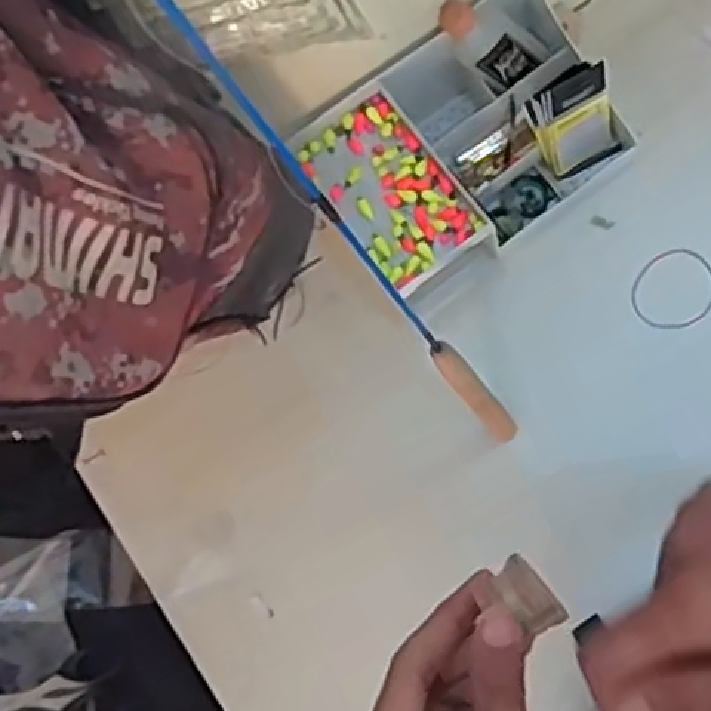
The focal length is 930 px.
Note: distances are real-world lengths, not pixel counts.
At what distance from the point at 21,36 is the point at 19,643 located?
52.5cm

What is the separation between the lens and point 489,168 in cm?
74.7

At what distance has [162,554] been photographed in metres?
0.744

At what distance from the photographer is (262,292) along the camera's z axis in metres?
0.643

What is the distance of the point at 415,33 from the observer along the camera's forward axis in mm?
660

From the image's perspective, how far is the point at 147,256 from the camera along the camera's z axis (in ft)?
1.484

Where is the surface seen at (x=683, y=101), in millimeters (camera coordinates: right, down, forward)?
(267, -208, 718)

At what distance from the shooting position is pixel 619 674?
299mm

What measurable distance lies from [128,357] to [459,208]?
29.0 centimetres

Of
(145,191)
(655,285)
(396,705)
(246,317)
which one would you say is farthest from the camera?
(655,285)

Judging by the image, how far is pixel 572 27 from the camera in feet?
2.427

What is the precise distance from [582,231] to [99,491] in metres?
0.428

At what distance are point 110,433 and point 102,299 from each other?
1.171 feet

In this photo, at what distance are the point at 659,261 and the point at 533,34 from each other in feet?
0.695

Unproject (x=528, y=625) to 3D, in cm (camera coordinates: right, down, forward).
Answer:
(6.4, 9.9, 33.8)

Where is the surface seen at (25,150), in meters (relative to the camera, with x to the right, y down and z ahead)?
(-0.117, -0.076, 0.372)

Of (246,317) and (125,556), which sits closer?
(246,317)

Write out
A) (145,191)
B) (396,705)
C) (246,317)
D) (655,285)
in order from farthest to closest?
(655,285), (246,317), (145,191), (396,705)

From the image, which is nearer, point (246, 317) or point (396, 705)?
point (396, 705)

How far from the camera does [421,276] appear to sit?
0.660 metres

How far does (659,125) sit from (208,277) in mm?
388

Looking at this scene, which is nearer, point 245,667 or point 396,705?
point 396,705

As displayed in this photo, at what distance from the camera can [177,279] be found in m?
0.480
